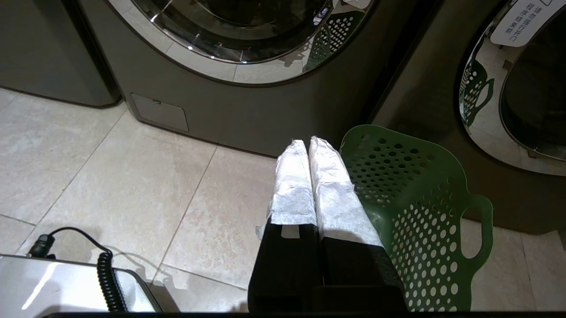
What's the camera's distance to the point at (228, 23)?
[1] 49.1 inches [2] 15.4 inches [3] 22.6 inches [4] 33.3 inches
3
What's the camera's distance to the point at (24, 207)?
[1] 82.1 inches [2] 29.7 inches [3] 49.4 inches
2
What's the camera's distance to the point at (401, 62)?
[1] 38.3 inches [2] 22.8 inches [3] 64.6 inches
2
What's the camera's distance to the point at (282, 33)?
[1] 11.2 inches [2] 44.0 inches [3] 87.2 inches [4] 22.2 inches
4
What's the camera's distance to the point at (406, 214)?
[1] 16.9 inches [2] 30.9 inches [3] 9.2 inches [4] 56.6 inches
2
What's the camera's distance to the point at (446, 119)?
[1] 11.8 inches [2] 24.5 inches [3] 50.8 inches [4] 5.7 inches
2
